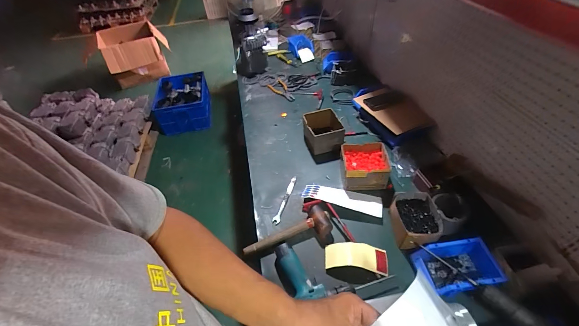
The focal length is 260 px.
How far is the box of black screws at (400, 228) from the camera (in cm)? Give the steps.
Opposite edges: (411, 191), (411, 249)
Real size parallel to the image plane ~ 17.2 cm
Size in pixels = 249 - 191 = 58 px
Depth = focal length * real size / size in pixels = 260 * 17.2 / 58 = 77.1 cm
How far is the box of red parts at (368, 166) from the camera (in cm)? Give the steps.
Opposite edges: (341, 166), (390, 166)
Real size parallel to the image plane ~ 17.5 cm
Size in pixels = 390 - 341 = 49 px
Depth = focal length * real size / size in pixels = 260 * 17.5 / 49 = 92.9 cm
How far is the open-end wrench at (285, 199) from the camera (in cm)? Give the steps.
Opposite edges: (296, 177), (274, 224)
Real size parallel to the image plane ~ 18.3 cm
Size in pixels = sqrt((296 - 274)**2 + (224 - 177)**2) = 52 px
Depth = focal length * real size / size in pixels = 260 * 18.3 / 52 = 91.5 cm
